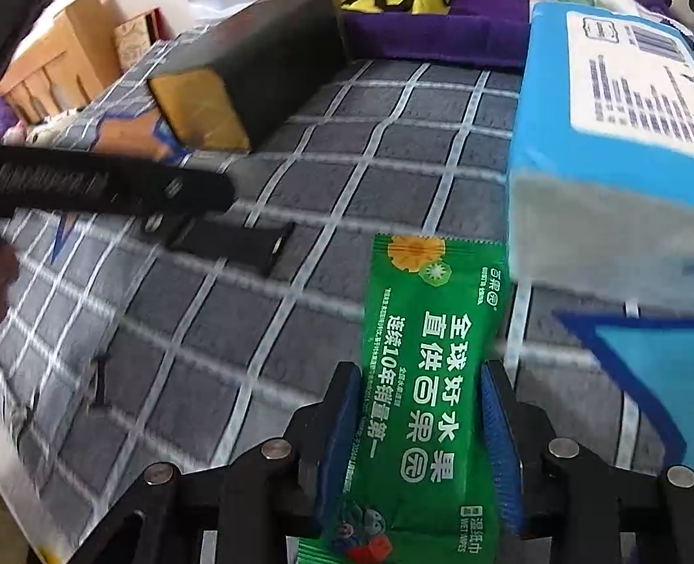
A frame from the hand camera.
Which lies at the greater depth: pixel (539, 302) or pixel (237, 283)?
pixel (237, 283)
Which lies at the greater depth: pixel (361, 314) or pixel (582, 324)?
pixel (361, 314)
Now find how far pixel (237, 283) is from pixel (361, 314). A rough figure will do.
6 cm
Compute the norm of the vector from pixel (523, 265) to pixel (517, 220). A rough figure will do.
2 cm
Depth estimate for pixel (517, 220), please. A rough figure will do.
11 cm
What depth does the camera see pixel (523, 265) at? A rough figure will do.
13 cm
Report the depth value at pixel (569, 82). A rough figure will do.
11 cm
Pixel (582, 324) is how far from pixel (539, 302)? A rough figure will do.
2 cm
